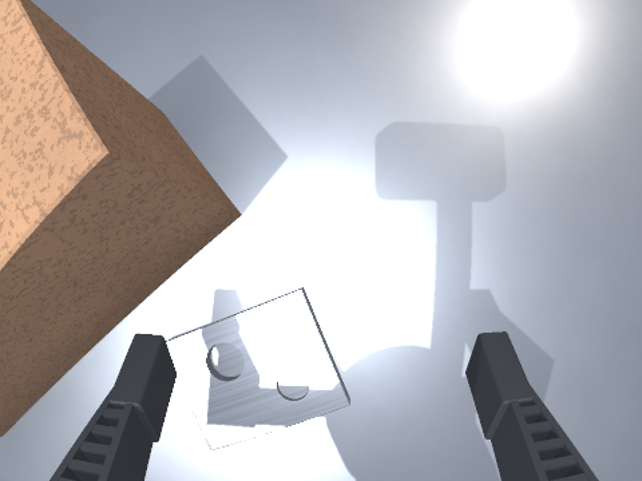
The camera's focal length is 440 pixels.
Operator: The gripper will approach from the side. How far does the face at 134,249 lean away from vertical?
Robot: 0°
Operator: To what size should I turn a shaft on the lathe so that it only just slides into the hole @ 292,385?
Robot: 0.5 in
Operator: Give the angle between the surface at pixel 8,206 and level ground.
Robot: 0°
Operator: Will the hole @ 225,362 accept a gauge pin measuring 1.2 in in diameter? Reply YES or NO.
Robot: NO
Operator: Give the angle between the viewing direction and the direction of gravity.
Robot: 4°
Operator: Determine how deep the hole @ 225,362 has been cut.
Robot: 0.3 in
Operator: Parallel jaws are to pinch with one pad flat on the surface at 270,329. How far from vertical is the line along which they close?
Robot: 0°
